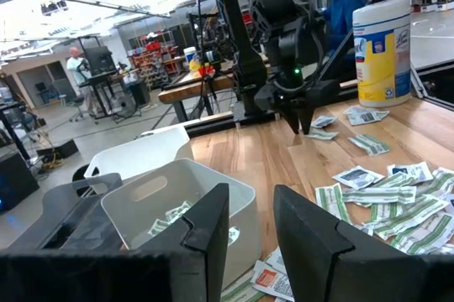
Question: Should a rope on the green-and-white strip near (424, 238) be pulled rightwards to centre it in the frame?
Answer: No

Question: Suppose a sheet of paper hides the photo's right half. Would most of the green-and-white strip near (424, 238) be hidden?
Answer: Yes

